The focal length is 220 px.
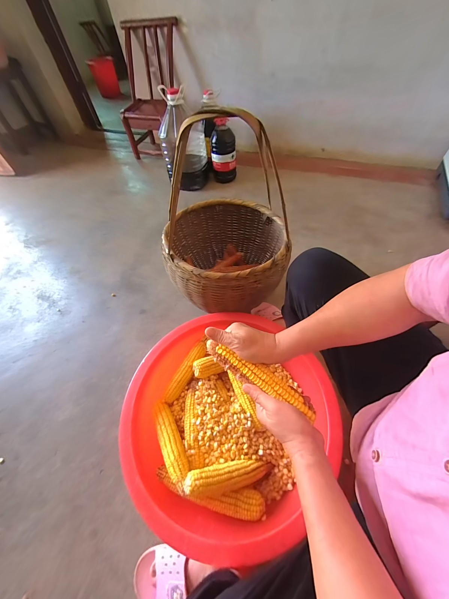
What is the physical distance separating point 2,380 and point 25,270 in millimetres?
554

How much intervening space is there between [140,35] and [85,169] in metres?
0.901

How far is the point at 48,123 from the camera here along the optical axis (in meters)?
1.903

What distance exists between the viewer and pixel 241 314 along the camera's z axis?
2.229 feet

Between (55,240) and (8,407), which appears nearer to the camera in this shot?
(8,407)

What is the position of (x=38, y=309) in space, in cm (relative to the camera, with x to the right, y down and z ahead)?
(-78.6, 4.3, 91.1)

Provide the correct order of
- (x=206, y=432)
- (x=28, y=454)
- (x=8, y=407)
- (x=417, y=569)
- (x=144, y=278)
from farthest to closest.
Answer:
(x=144, y=278) > (x=8, y=407) > (x=28, y=454) > (x=206, y=432) > (x=417, y=569)

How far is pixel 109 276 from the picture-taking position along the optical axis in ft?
3.345

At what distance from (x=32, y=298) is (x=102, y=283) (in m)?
0.292

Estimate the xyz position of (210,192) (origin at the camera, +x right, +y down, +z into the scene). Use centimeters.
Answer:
(-8.8, -66.6, 135.1)

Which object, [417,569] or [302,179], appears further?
[302,179]

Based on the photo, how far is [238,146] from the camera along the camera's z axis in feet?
5.363

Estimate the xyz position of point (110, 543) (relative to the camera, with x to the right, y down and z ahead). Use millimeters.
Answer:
(-271, 577, 512)

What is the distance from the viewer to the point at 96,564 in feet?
1.617

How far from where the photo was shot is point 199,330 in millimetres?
672

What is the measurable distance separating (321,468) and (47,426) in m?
0.795

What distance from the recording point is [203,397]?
22.96 inches

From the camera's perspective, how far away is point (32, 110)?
1804 mm

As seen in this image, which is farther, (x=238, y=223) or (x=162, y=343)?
(x=238, y=223)

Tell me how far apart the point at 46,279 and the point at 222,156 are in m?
1.145

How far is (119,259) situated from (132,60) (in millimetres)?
1351

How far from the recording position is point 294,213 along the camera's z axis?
1.216m

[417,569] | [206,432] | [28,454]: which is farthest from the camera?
[28,454]
